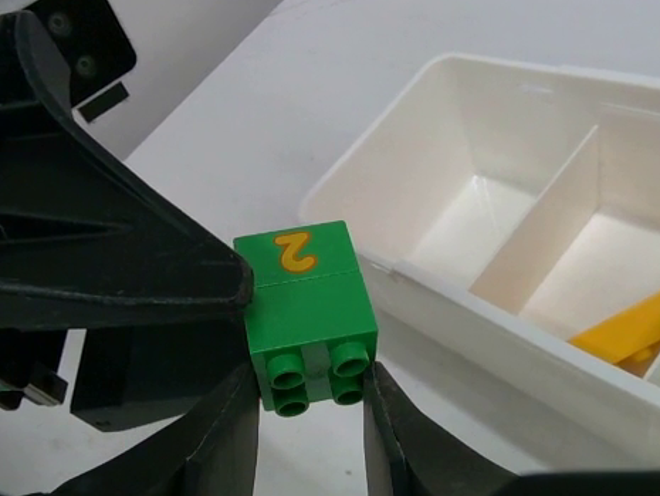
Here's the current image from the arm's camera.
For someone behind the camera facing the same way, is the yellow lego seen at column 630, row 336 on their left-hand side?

No.

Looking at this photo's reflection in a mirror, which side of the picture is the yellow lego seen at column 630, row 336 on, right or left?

Left.

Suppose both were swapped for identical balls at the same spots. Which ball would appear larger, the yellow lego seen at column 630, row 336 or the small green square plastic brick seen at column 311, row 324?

The small green square plastic brick.

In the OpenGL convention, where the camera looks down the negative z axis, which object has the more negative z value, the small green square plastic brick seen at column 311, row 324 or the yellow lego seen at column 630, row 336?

The yellow lego.

